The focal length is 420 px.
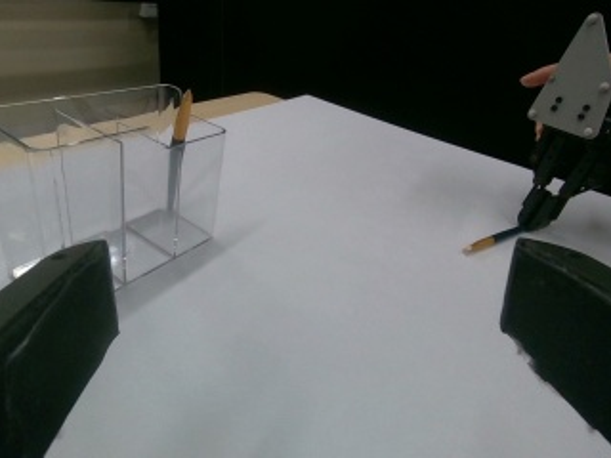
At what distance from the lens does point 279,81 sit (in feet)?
4.786

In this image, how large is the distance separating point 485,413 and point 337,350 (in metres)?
0.085

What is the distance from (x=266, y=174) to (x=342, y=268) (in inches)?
6.11

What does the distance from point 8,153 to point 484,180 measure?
50.1 cm

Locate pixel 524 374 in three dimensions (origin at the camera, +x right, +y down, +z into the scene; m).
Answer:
(0.132, 0.089, 0.263)

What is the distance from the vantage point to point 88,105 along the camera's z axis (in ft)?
0.764

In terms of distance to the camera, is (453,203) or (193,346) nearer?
(193,346)

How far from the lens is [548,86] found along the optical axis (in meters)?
0.355

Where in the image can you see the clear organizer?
[42,182]

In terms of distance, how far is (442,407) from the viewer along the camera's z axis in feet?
0.750

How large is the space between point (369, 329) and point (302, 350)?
50 mm

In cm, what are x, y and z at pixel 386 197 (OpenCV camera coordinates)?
(8.2, -3.2, 43.6)

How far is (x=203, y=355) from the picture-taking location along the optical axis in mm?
220

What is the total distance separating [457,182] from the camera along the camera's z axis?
50.9 cm

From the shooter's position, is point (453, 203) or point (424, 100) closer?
point (453, 203)

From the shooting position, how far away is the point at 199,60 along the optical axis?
145.0 centimetres

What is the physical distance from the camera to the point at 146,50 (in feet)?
5.724

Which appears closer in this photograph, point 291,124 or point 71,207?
point 71,207
